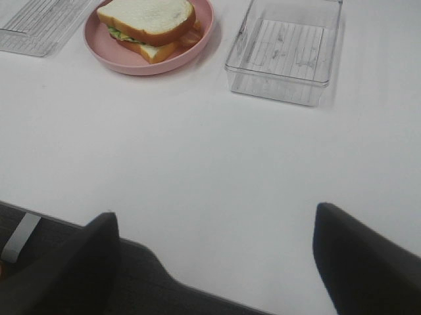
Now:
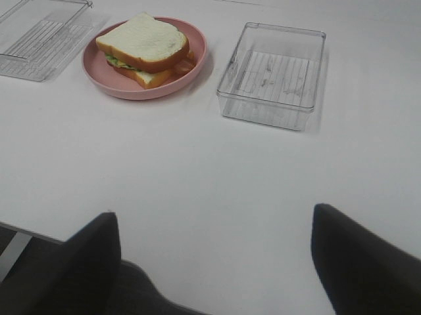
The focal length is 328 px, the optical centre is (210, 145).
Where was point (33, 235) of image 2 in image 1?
[42, 217]
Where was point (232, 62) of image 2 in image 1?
[241, 33]
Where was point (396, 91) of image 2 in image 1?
[417, 61]
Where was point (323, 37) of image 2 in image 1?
[340, 2]
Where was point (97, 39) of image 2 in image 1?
[98, 10]
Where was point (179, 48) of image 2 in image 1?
[185, 19]
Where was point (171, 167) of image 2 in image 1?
[178, 146]
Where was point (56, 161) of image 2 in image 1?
[61, 140]
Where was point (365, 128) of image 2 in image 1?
[382, 103]
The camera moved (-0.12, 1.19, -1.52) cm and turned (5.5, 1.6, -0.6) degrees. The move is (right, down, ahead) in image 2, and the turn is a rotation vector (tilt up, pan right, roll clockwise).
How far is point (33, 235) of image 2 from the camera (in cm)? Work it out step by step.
Same point in image 1: (42, 217)
Lens distortion: small
Without the rotation = (42, 217) rotated by (-5.5, -1.6, 0.6) degrees = (25, 250)
Disparity in y = 250 - 235 = 15 px
Pixels from centre = 250 - 145 = 105 px
Depth = (focal length × move down - pixels from centre × move ahead) / disparity = (328 × 1.19 - 105 × (-1.52)) / 15 = (390.32 - (-159.6)) / 15 = 549.92 / 15 = 36.7 cm
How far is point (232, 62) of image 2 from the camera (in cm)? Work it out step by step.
Same point in image 1: (241, 33)
Lens distortion: small
Without the rotation = (241, 33) rotated by (-5.5, -1.6, 0.6) degrees = (232, 68)
Disparity in y = 68 - 62 = 6 px, too small to triangulate
Depth ≈ 50.5 cm
